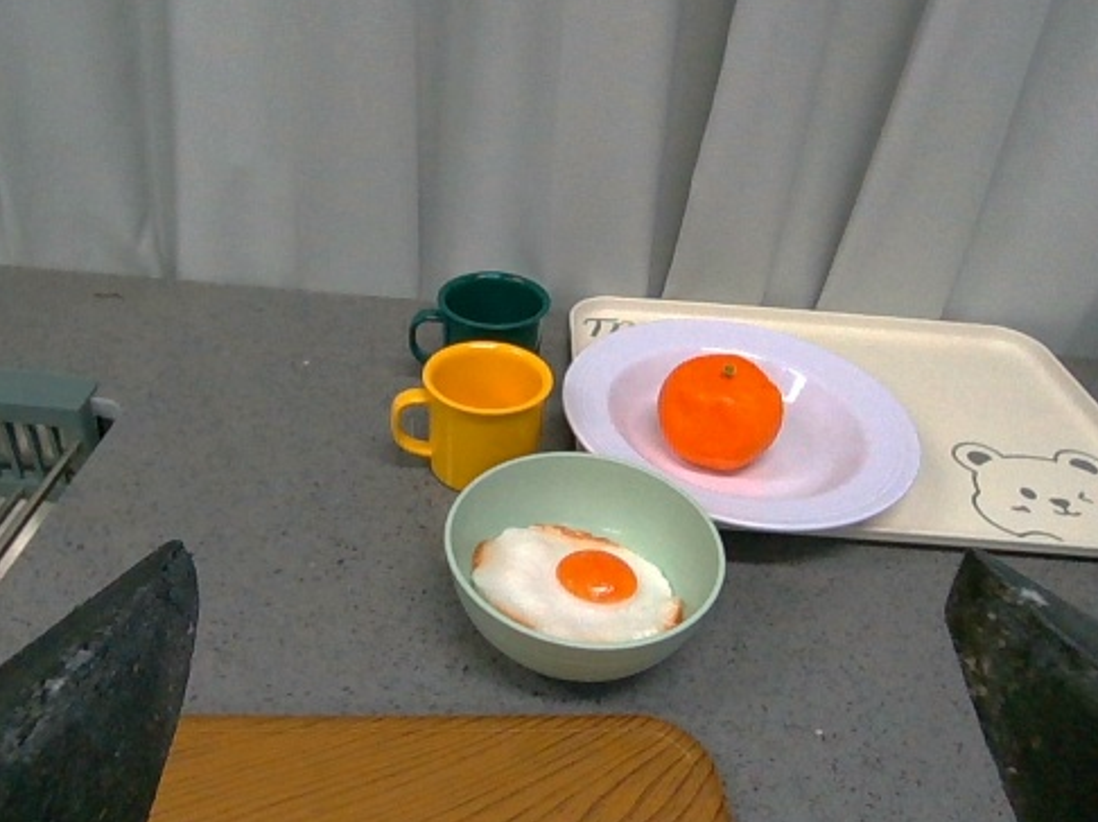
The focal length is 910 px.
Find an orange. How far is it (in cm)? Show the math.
Location: (721, 409)
Endpoints: (658, 413), (782, 413)
Apparent span = 782 - 658 = 124 px
Real span ≈ 7.6 cm
Depth = focal length * real span / apparent span = 910 * 7.6 / 124 = 55.8 cm
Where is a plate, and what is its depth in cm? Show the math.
Location: (841, 459)
Endpoints: (590, 344), (897, 498)
Apparent span = sqrt((897 - 590)^2 + (498 - 344)^2) = 343 px
Real span ≈ 22.7 cm
Depth = focal length * real span / apparent span = 910 * 22.7 / 343 = 60.2 cm
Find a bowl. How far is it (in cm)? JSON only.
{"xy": [597, 493], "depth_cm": 49.2}
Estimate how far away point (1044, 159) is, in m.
0.648
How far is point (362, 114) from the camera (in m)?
0.669
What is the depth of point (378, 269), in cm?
74.2
